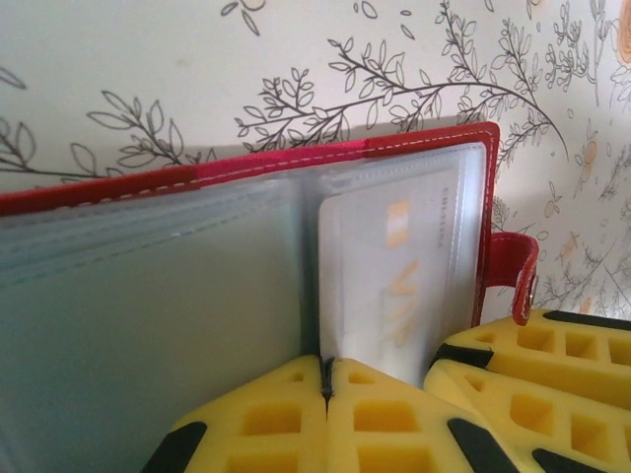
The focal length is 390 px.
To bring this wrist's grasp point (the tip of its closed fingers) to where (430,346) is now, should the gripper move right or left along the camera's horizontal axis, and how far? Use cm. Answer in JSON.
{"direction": "right", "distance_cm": 3.4}

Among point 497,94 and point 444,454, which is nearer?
point 444,454

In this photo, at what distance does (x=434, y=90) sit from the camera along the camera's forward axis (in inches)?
4.30

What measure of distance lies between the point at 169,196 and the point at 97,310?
0.072 feet

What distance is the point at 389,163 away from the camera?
0.304ft

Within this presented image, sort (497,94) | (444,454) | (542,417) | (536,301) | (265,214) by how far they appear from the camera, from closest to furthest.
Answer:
(444,454), (265,214), (542,417), (497,94), (536,301)

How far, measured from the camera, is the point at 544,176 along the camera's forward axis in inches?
6.44

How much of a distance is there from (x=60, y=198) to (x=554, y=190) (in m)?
0.185

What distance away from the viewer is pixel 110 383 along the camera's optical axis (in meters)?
0.064

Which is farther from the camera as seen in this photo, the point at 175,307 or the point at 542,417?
the point at 542,417

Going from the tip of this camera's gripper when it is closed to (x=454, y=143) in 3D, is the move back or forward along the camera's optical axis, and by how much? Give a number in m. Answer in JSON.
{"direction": "forward", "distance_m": 0.019}

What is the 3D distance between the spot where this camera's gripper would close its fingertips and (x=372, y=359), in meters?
0.016

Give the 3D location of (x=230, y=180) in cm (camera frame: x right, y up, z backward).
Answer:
(-1.7, 1.1, -7.5)

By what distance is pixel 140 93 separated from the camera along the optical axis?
0.215 feet

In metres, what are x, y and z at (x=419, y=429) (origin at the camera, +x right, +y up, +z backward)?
(0.016, -0.031, -0.062)

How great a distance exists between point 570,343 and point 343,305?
0.078 metres

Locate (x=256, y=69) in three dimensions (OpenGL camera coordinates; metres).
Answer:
(-0.012, 0.034, -0.077)

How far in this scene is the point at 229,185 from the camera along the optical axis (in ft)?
0.243

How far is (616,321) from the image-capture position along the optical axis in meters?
0.119

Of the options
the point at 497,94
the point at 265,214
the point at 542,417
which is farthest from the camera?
the point at 497,94

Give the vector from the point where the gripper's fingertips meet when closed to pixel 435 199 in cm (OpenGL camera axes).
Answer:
(3.0, 4.5, -1.2)

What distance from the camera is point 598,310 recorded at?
25.6cm

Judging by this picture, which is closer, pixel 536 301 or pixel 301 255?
pixel 301 255

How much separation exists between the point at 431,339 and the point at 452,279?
0.020m

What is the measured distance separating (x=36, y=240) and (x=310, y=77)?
0.061m

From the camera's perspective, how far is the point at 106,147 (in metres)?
0.064

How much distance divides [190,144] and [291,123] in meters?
0.023
